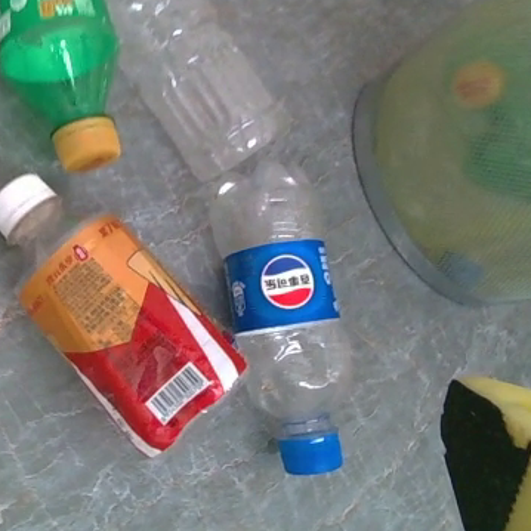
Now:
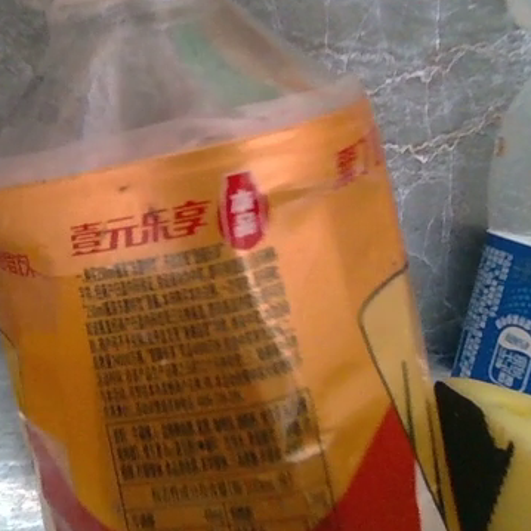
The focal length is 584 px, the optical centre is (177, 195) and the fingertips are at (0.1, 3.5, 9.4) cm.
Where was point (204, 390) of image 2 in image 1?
[94, 297]
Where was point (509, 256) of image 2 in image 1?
[226, 263]
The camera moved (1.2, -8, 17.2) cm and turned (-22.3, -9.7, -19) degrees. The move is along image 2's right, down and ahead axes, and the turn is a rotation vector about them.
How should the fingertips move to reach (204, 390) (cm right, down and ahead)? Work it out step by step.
Same point in image 1: (94, 297)
Lens distortion: small
Without the rotation = (94, 297) rotated by (22.3, 9.7, 19) degrees = (202, 54)
Disparity in y = 54 − 390 = -336 px
Pixels from centre = 54 − 195 = -141 px
Depth = (focal length × move down − pixels from centre × move ahead) ÷ disparity = (584 × (-8) − (-141) × 17.2) ÷ (-336) = (-4672 − (-2425.2)) ÷ (-336) = -2246.8 ÷ (-336) = 6.7 cm
Right of the camera = (x − centre x) × depth ÷ focal length = (204 − 177) × 6.7 ÷ 584 = 0.3 cm
Down from the camera = (y − centre y) × depth ÷ focal length = (390 − 195) × 6.7 ÷ 584 = 2.2 cm
Offset = (right, down, depth) − fingertips = (0.3, 2.2, 6.7) − (0.1, 3.5, 9.4) = (0.2, -1.3, -2.7) cm
Between the fingers? no
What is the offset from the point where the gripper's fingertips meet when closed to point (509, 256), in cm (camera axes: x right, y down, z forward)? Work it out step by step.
Same point in image 1: (226, 263)
Lens distortion: small
Without the rotation = (226, 263) rotated by (22.3, 9.7, 19) degrees = (343, 64)
Disparity in y = 64 − 256 = -192 px
Pixels from centre = 64 − 195 = -131 px
Depth = (focal length × move down − pixels from centre × move ahead) ÷ disparity = (584 × (-8) − (-131) × 17.2) ÷ (-192) = (-4672 − (-2253.2)) ÷ (-192) = -2418.8 ÷ (-192) = 12.6 cm
Right of the camera = (x − centre x) × depth ÷ focal length = (509 − 177) × 12.6 ÷ 584 = 7.2 cm
Down from the camera = (y − centre y) × depth ÷ focal length = (256 − 195) × 12.6 ÷ 584 = 1.3 cm
Offset = (right, down, depth) − fingertips = (7.2, 1.3, 12.6) − (0.1, 3.5, 9.4) = (7.1, -2.2, 3.2) cm
Between the fingers? no
